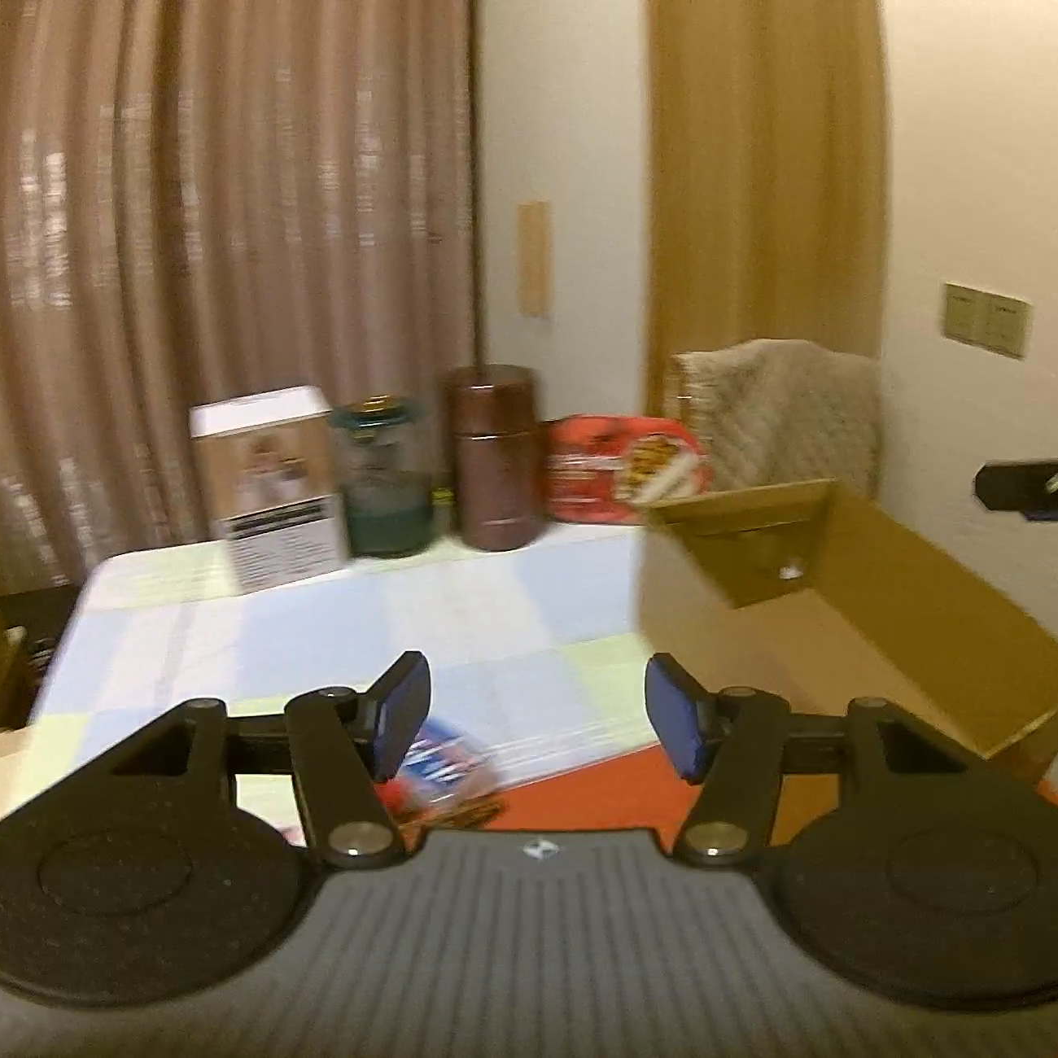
**How much length does the brown canister have?**
Around 21.1 cm

**What's the depth to the red food tub?**
Around 72.5 cm

**From this photo, how wide is the brown canister?**
Around 11.5 cm

**Which of the open brown cardboard box and the brown canister is at the greater distance from the camera?**
The brown canister

**Tell me the distance from the camera to the white carton.**
Around 56.8 cm

